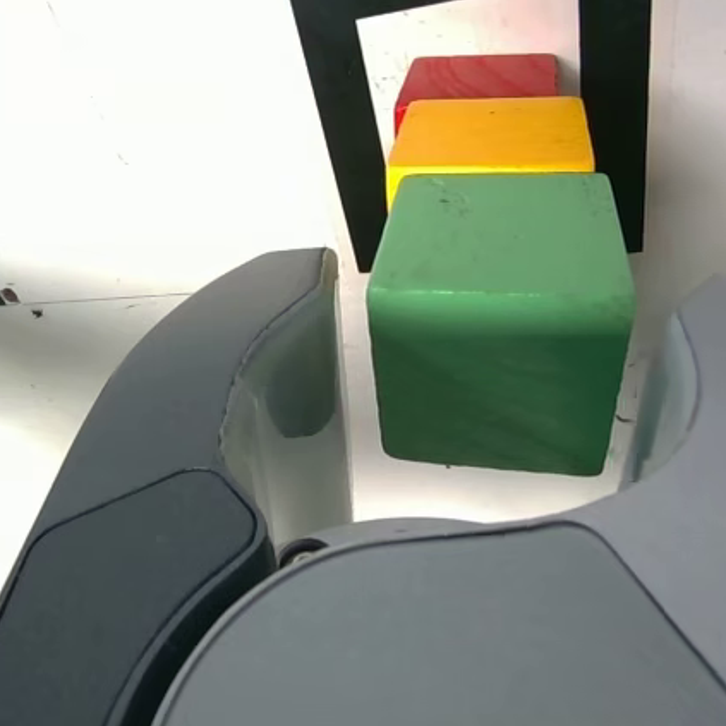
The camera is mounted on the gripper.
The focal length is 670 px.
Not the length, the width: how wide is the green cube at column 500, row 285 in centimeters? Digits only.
3.8
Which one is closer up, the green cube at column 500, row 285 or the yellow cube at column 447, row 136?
green cube
